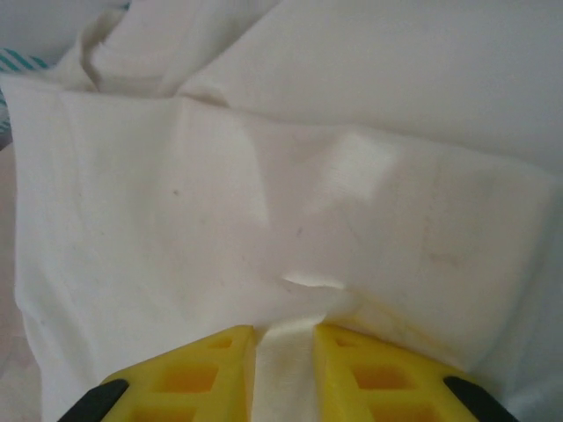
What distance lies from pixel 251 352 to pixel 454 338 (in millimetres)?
50

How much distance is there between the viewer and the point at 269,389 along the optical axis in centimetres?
10.9

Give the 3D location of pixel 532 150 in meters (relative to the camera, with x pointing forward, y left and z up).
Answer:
(0.076, -0.056, 0.014)

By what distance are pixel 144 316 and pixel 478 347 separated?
12.9cm

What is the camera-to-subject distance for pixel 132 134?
150mm

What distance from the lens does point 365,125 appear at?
0.320ft

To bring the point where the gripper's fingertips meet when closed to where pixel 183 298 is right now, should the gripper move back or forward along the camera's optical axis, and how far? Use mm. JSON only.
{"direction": "forward", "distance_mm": 47}

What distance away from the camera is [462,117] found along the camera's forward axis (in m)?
0.083

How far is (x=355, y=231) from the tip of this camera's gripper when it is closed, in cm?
3.6

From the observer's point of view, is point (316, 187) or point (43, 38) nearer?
point (316, 187)

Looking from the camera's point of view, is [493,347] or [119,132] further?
[119,132]

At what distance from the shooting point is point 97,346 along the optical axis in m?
0.172

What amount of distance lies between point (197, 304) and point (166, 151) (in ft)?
0.208

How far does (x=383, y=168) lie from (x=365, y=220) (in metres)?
0.015

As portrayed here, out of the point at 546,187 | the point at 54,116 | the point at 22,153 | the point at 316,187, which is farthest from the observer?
the point at 22,153

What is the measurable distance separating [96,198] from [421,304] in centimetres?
14.9

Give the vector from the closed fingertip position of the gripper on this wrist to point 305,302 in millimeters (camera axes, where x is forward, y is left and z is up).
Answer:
(13, -7, 7)

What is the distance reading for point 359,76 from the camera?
101 mm

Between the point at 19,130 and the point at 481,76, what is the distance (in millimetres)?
230

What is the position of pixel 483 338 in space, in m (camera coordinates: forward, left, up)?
(0.080, -0.048, -0.030)

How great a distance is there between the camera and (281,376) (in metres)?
0.107

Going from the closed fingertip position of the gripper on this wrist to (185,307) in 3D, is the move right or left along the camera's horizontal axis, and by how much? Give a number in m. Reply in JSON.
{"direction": "left", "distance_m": 0.039}

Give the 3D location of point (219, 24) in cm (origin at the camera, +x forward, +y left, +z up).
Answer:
(12.8, 2.2, 7.0)

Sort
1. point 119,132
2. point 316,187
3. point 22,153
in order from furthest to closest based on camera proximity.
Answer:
point 22,153
point 119,132
point 316,187

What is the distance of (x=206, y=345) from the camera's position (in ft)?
0.255

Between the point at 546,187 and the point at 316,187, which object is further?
the point at 316,187

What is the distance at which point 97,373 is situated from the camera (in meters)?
0.173
